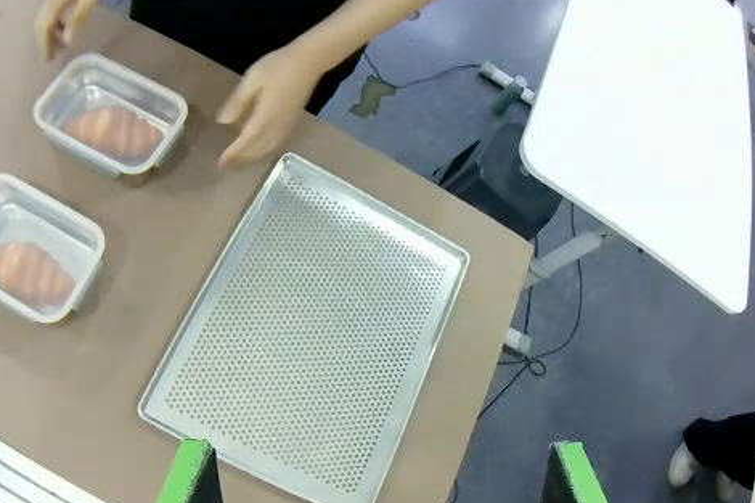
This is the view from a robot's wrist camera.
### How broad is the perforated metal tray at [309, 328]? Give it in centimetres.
30.8 centimetres

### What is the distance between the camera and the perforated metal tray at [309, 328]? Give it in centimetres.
73.6 centimetres

